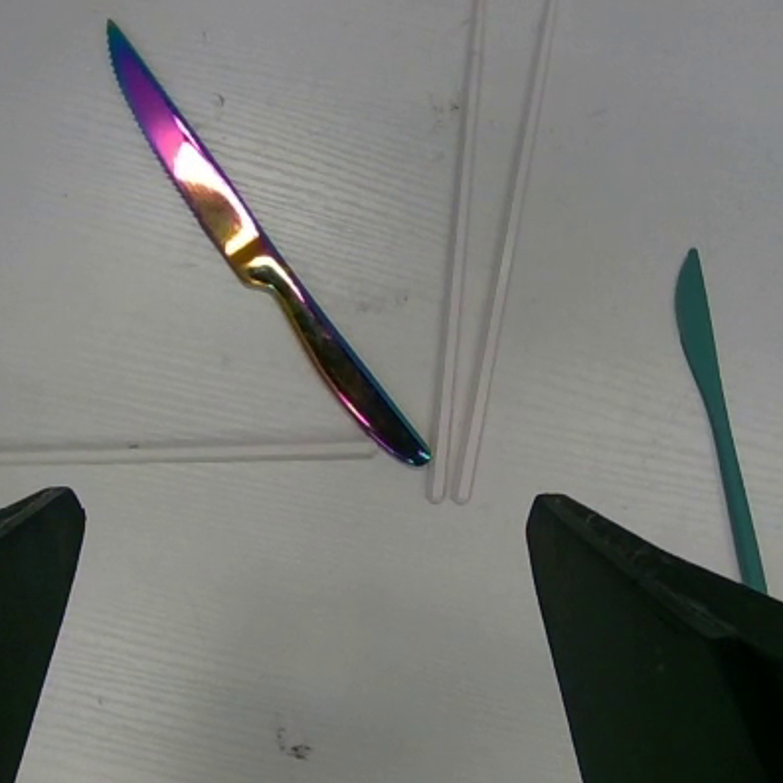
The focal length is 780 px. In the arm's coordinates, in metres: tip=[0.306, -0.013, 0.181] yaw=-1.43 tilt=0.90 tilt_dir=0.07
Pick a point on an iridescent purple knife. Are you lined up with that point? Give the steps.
Iridescent purple knife: at (261, 260)
Going straight down, the gripper lands at: (284, 468)
Gap right in the picture: about -0.009 m
Gap up in the picture: about 0.083 m
Picture right, in the arm's axes = (cos(yaw), sin(yaw)) = (cos(-1.43), sin(-1.43)) = (0.140, -0.990)
Picture up, in the arm's axes = (-sin(yaw), cos(yaw)) = (0.990, 0.140)
Move = gap right * picture right + gap up * picture up = -0.009 * (0.140, -0.990) + 0.083 * (0.990, 0.140) = (0.081, 0.021) m
Goal = tip + move = (0.306, -0.013) + (0.081, 0.021) = (0.387, 0.008) m
Length of the move = sqrt(0.081^2 + 0.021^2) = 0.084 m
Lined up (within 0.02 m)? 0.084 >= 0.02, so no
